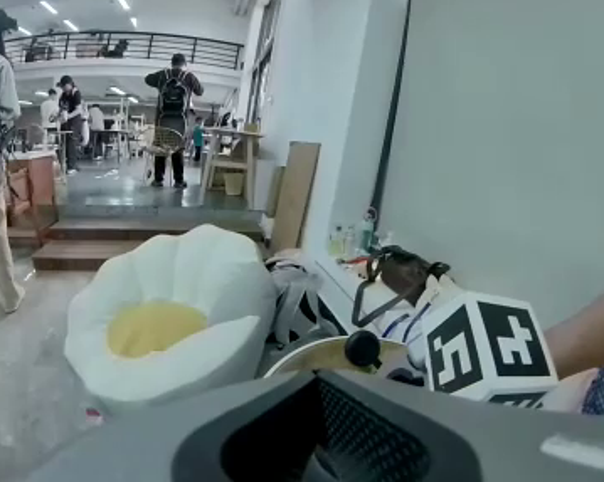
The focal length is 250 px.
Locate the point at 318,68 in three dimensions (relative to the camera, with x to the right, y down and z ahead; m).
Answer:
(0.114, -1.235, 1.614)

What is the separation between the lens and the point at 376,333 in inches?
39.69

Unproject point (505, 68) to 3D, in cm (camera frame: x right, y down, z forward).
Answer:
(75.5, -66.0, 69.0)

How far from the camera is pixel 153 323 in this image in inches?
34.70

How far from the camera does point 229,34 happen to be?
17.171 feet

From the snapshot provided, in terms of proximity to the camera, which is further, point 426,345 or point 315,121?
point 315,121

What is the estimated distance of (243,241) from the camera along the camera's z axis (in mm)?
1097

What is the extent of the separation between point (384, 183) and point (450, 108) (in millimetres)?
554

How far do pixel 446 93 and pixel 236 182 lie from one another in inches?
96.65

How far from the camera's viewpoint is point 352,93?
121.8cm

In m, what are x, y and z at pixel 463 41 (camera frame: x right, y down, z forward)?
(0.699, -0.888, 0.834)

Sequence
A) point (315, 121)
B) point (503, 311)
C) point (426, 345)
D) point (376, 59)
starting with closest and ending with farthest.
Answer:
point (503, 311) → point (426, 345) → point (376, 59) → point (315, 121)

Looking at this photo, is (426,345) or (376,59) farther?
(376,59)

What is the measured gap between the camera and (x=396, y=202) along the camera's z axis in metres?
1.329

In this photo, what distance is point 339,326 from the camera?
51.00 inches

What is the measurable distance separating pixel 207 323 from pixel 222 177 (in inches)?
102.40

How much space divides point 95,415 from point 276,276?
92.3 centimetres

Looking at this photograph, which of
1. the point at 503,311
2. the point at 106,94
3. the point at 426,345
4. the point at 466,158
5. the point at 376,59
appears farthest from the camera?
the point at 106,94

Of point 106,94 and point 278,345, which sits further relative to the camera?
point 106,94

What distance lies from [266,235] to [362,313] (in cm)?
145.4

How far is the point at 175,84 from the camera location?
8.375 feet

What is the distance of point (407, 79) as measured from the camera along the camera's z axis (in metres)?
1.184

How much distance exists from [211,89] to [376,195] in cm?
640.0
